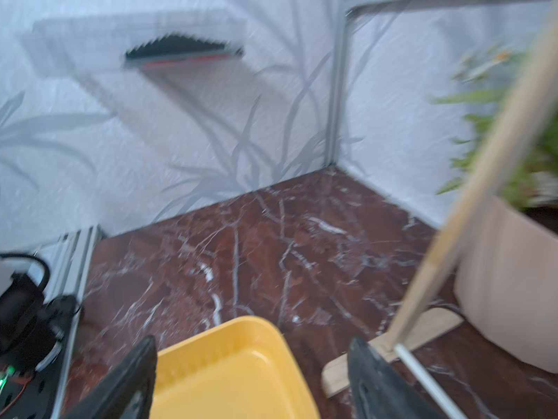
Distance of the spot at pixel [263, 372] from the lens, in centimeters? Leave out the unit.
32.0
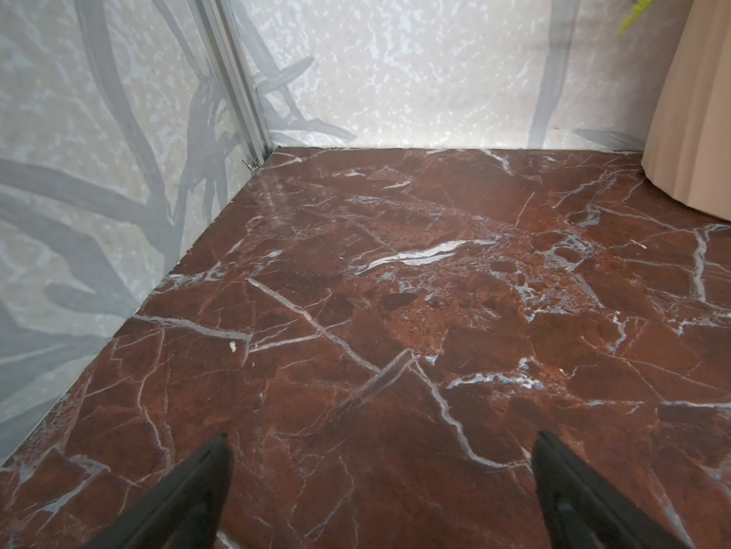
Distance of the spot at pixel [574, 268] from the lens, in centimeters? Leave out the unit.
23.1
